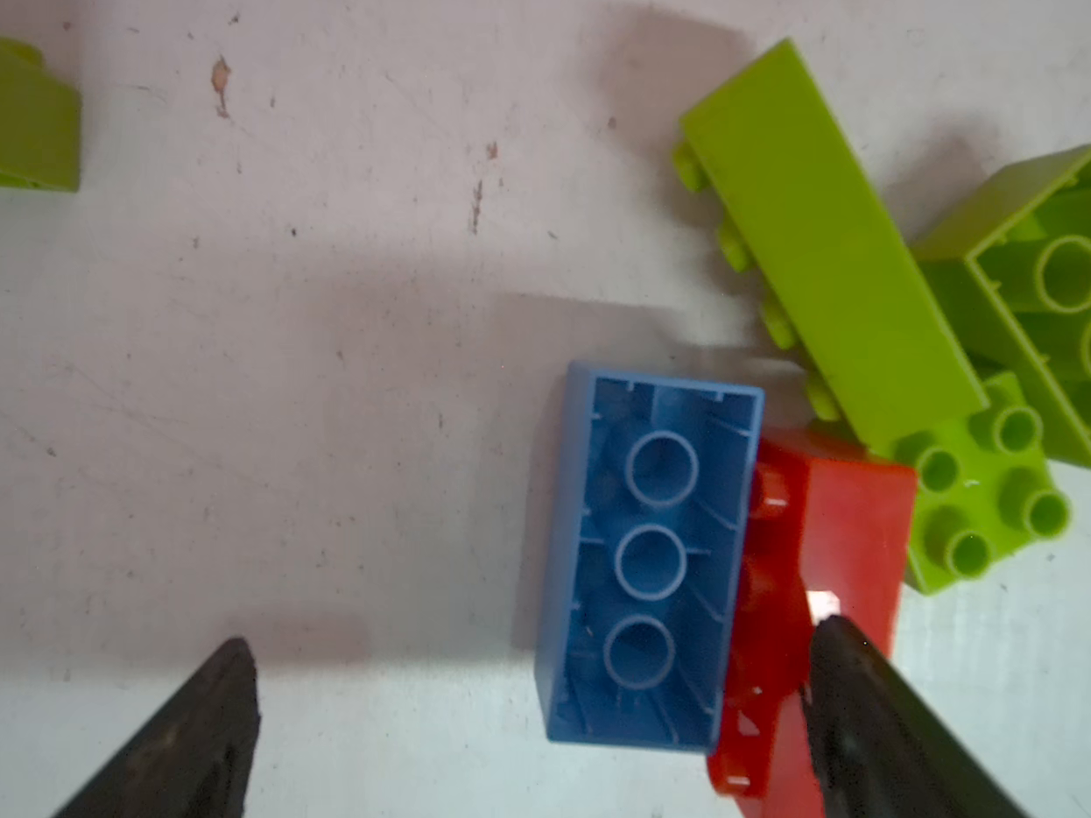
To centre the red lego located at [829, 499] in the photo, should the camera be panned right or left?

Right.

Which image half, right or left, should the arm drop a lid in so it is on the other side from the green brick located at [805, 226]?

Left.

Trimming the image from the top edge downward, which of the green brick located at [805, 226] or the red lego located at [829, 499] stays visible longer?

The red lego.

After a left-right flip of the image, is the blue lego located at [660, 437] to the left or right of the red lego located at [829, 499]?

Right.

